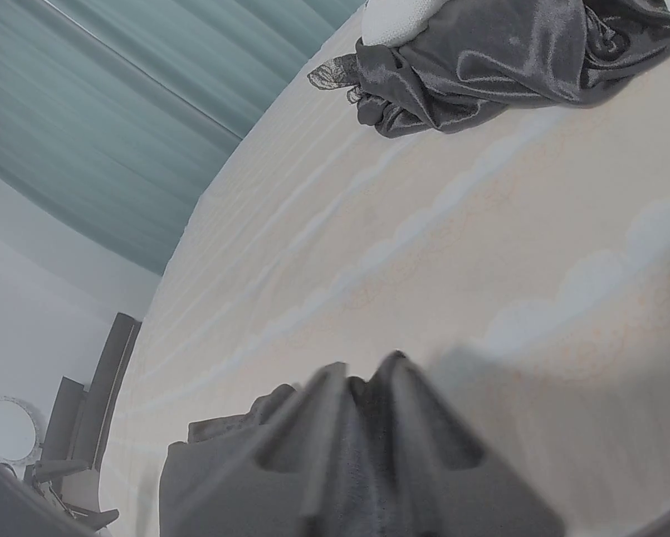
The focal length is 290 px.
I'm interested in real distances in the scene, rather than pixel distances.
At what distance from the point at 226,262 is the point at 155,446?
29.4 centimetres

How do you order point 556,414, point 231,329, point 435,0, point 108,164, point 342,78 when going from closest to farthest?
1. point 556,414
2. point 435,0
3. point 342,78
4. point 231,329
5. point 108,164

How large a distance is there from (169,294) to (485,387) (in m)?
0.855

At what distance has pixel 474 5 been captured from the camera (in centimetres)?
10.8

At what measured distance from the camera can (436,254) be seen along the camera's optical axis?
5.20 inches

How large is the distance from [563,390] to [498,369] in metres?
0.024

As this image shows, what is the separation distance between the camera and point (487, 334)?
3.92 inches

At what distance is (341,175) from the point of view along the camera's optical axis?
24.5cm

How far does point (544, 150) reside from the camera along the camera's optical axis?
101mm

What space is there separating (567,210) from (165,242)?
252.5cm

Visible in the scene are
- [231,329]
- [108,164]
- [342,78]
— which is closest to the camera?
[342,78]

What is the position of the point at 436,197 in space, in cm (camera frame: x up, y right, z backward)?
(3.7, 5.5, -14.6)

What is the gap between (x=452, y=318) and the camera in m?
0.114

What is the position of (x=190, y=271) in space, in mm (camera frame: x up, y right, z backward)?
(-15, -339, -647)

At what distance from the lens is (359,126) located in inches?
10.33

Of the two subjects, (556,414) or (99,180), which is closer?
(556,414)

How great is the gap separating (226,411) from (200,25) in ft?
5.198

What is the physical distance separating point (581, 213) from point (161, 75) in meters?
1.791

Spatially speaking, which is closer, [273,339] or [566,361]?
[566,361]

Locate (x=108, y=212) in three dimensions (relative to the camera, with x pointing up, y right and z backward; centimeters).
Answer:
(35.0, -174.8, -187.8)

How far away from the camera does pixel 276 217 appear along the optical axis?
0.330 meters

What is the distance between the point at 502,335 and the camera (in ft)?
0.311
